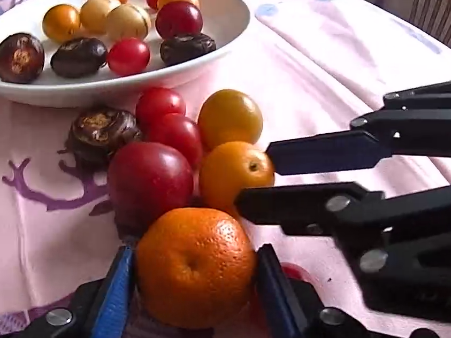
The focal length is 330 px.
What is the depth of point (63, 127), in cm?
20.5
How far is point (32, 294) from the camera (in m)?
0.132
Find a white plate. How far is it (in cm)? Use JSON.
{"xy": [227, 16], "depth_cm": 28.5}
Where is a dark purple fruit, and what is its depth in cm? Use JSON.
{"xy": [182, 47], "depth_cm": 21.9}
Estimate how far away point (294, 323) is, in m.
0.078
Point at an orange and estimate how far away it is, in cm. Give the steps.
Location: (194, 255)
Edges: (136, 268), (254, 268)
Size in the image = 254 - 136 = 118 px
True size ≈ 4.2 cm
Distance from the camera = focal length × true size / size in the image = 330 × 4.2 / 118 = 11.7 cm
